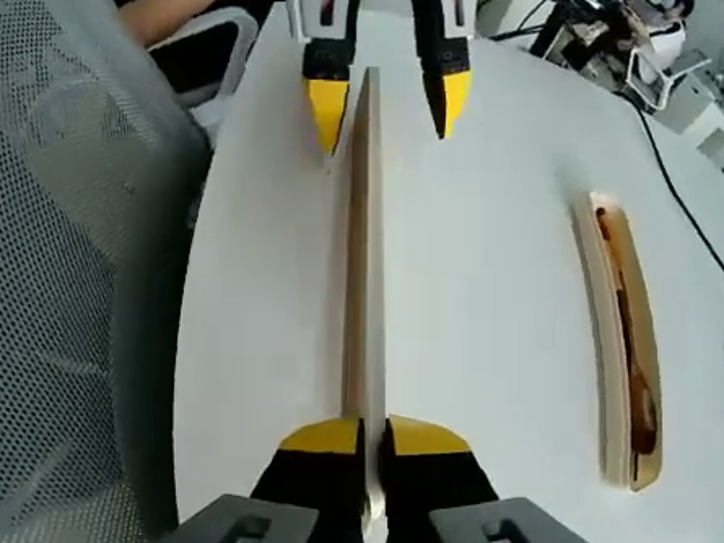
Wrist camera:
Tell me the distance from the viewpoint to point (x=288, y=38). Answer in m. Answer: 0.281 m.
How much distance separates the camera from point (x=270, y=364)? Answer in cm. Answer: 16.1 cm.
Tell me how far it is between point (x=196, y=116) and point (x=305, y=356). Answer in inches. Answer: 11.6 in.
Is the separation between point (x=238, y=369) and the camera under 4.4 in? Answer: Nope.
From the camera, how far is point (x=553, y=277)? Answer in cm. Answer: 21.8 cm.
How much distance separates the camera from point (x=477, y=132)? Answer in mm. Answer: 266 mm.
